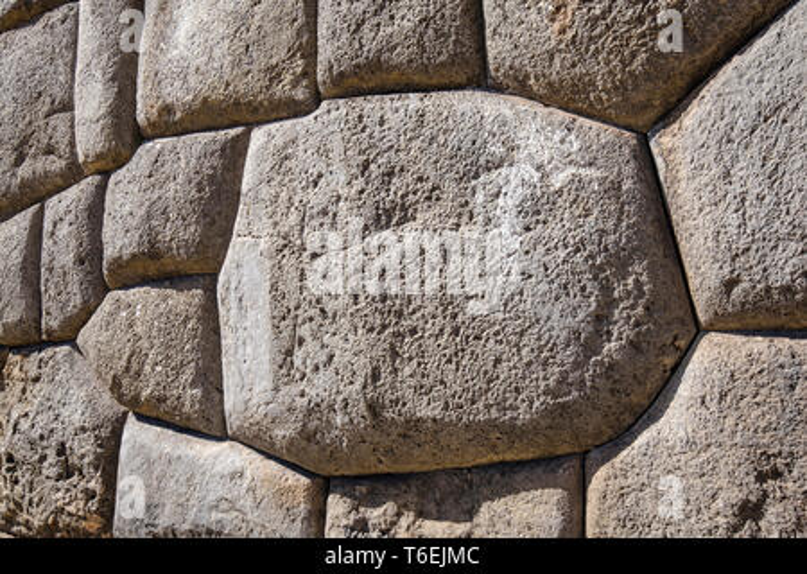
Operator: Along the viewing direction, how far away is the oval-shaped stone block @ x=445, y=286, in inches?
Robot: Maybe 154.8 inches.
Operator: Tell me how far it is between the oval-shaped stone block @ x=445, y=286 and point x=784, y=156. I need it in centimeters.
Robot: ~106.6 centimeters
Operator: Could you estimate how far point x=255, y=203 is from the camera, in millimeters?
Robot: 4366 millimeters or so.
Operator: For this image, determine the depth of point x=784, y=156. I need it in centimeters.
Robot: 351.4 centimeters from the camera.
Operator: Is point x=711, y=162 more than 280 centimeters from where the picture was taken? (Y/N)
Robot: Y
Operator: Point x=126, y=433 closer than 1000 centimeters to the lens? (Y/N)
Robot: Y
